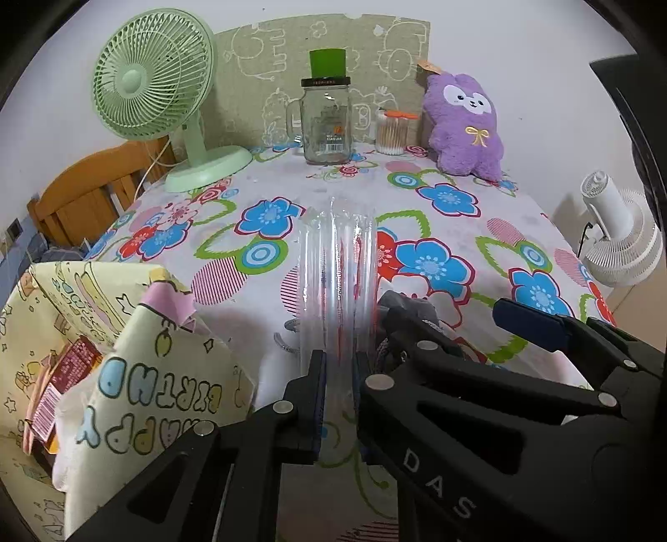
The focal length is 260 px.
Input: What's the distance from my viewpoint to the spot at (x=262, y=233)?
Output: Close to 24.3 centimetres.
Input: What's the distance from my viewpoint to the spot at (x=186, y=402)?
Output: Close to 7.6 centimetres.
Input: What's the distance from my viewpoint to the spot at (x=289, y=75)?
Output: Close to 34.9 centimetres.
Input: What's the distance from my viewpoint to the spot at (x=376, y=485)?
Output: Close to 10.3 centimetres.
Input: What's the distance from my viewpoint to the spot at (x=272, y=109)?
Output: Close to 40.2 centimetres.
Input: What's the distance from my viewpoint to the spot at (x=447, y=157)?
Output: Close to 33.0 centimetres.
